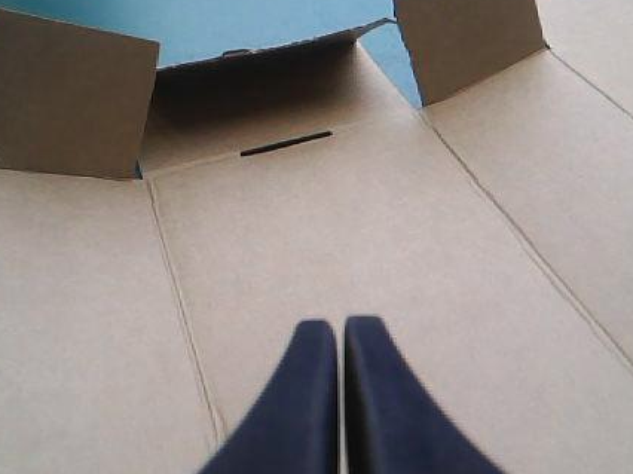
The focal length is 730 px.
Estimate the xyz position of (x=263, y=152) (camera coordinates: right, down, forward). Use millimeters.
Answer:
(-33, -53, 457)

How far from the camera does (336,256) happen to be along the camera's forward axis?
39.0cm

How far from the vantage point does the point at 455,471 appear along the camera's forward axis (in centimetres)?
7.6

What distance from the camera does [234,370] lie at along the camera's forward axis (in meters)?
0.341

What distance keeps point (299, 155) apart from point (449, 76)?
0.117 meters

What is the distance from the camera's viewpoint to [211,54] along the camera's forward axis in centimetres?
55.2

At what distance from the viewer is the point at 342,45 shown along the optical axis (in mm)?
518

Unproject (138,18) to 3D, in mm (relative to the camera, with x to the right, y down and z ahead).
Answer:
(-146, -180, 598)

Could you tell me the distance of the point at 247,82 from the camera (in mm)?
517

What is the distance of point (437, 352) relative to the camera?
342 millimetres

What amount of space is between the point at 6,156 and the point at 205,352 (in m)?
0.166

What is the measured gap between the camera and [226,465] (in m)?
0.079

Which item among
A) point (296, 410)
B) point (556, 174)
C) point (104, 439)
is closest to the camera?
point (296, 410)

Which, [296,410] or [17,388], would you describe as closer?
[296,410]

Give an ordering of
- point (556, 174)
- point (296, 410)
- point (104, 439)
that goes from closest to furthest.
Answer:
point (296, 410) < point (104, 439) < point (556, 174)

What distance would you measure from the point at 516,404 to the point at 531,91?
0.250 m

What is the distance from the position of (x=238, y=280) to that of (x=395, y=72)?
0.222 metres

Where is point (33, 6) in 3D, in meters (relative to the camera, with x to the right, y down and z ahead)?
(-0.239, -0.196, 0.618)

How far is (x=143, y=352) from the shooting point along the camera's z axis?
0.345m

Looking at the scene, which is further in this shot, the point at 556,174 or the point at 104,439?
the point at 556,174

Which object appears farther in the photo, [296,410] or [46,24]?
[46,24]

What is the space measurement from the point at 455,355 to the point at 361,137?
17.4cm

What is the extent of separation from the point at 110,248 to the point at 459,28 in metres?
0.255
